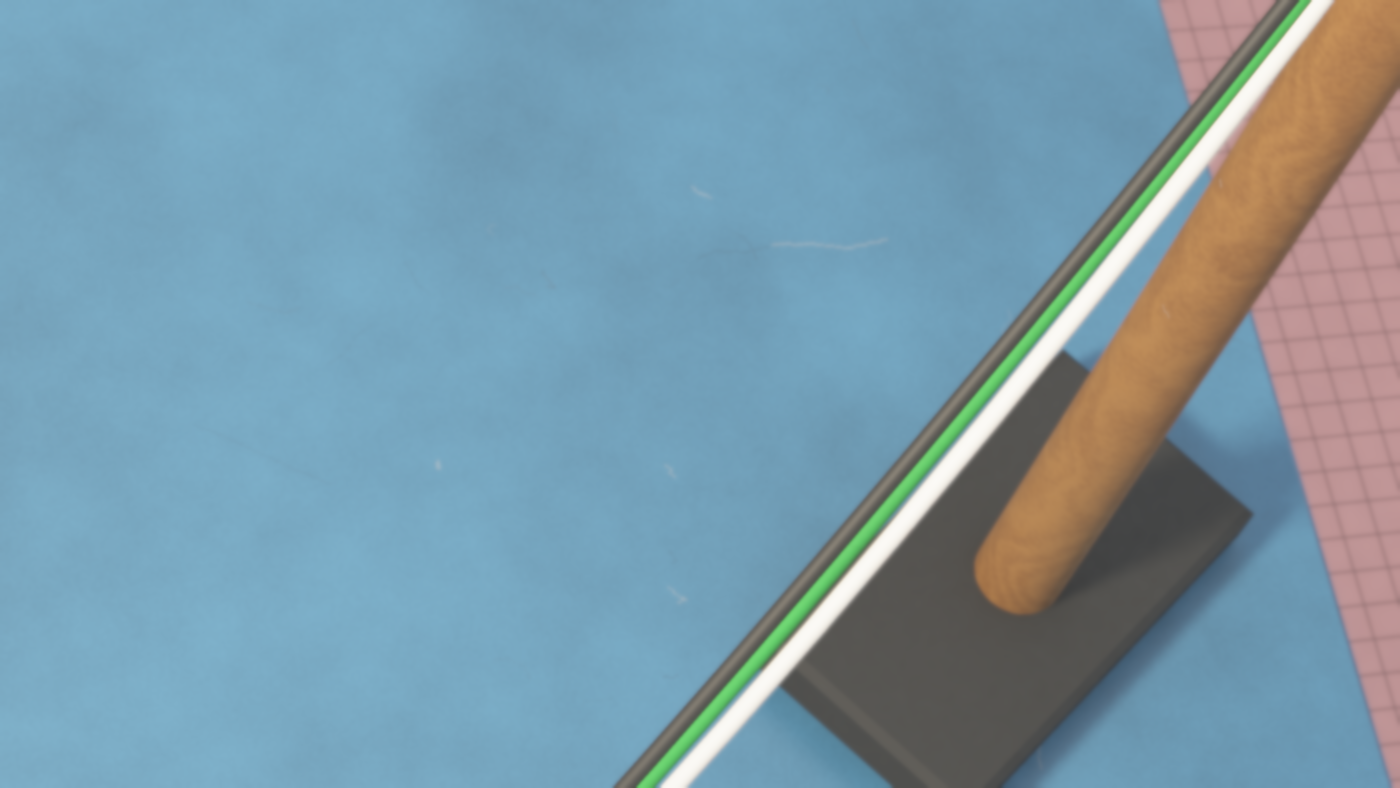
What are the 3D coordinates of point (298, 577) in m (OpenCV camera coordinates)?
(-0.085, 0.039, 1.001)

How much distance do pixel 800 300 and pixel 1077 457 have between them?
118 mm

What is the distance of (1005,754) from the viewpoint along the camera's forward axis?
100.3 centimetres

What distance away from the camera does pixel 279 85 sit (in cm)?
105.8

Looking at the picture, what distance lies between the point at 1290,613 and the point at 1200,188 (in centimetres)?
11.0

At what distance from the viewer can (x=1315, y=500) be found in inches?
71.65

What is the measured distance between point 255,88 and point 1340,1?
314 mm

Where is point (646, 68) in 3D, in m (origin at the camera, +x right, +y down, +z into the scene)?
(-0.012, -0.075, 1.082)

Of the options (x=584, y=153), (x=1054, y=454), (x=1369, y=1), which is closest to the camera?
(x=1369, y=1)

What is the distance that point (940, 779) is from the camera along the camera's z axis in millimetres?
996

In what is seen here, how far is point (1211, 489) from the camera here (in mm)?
1046

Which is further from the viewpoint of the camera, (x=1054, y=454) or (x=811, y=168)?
(x=811, y=168)

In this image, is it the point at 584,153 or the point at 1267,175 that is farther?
the point at 584,153

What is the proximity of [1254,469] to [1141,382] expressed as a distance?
0.471 ft

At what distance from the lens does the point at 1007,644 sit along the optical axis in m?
1.015

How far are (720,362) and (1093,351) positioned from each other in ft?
0.289

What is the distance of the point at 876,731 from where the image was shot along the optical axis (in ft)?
3.278

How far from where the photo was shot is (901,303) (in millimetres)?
1068

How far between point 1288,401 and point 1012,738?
0.853 m

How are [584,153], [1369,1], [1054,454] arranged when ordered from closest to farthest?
1. [1369,1]
2. [1054,454]
3. [584,153]

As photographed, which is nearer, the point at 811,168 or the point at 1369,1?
the point at 1369,1

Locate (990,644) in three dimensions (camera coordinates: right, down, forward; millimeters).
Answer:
(62, 54, 1014)

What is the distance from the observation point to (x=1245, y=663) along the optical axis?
1044 millimetres
